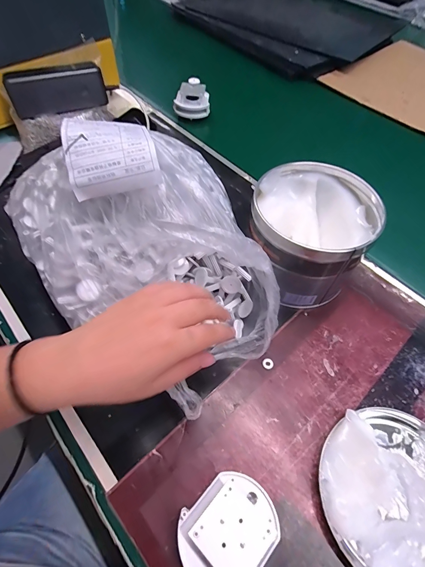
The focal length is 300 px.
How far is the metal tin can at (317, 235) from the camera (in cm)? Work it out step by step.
Opposite edges: (314, 161), (314, 308)
Actual size ≈ 16.4 cm
Apparent size = 308 − 161 = 147 px
Depth = focal length × actual size ÷ apparent size = 300 × 16.4 ÷ 147 = 33.5 cm
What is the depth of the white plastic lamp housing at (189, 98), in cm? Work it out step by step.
Opposite edges: (191, 77), (191, 120)
Actual size ≈ 7.9 cm
Apparent size = 120 − 77 = 43 px
Depth = focal length × actual size ÷ apparent size = 300 × 7.9 ÷ 43 = 55.1 cm
